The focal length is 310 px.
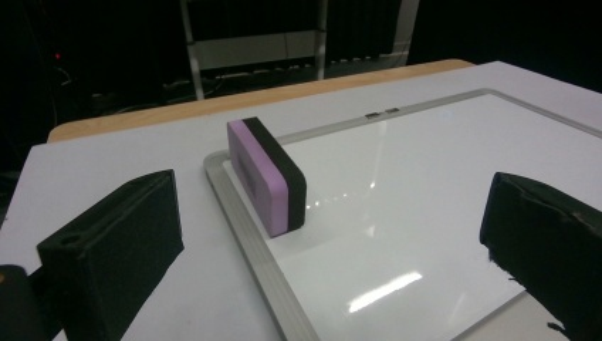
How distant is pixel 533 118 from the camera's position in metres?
0.408

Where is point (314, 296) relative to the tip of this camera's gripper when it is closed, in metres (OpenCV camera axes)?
(-0.001, 0.073, 0.083)

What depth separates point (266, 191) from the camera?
0.216m

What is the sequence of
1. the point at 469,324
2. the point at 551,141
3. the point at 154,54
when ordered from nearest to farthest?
the point at 469,324
the point at 551,141
the point at 154,54

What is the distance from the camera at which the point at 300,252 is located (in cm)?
22.4

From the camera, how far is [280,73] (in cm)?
230.8

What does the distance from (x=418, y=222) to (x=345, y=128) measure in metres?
0.156

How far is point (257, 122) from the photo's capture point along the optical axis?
0.271 metres

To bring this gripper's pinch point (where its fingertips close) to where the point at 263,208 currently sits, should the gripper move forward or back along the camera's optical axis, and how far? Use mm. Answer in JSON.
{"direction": "forward", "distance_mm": 118}

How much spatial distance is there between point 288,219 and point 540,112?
40.5cm

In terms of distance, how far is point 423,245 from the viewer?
0.233m

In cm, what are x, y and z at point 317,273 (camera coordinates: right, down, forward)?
(1.1, 7.0, 21.1)

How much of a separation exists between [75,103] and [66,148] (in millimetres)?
1395

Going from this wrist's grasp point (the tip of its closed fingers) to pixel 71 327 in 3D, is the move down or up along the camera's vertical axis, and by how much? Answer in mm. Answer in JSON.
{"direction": "down", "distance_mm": 23}

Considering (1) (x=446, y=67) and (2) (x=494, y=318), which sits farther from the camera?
(1) (x=446, y=67)

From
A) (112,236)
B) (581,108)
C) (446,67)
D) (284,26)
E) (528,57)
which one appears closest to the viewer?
(112,236)

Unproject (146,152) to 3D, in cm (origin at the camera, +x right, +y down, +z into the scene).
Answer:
(-17.0, -2.0, 33.8)

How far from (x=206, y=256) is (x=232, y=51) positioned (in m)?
1.756

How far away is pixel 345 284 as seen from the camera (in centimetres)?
20.4

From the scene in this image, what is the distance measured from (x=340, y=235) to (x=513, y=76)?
53.7cm

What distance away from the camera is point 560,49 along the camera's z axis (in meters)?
0.844

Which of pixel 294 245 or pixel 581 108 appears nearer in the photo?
pixel 294 245

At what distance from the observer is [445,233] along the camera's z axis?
242mm

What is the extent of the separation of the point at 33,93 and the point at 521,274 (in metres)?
1.535

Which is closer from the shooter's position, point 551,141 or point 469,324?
point 469,324

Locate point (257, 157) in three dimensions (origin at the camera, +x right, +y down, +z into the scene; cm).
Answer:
(-3.2, -1.0, 23.1)

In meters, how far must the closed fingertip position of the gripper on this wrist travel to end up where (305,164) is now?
0.199
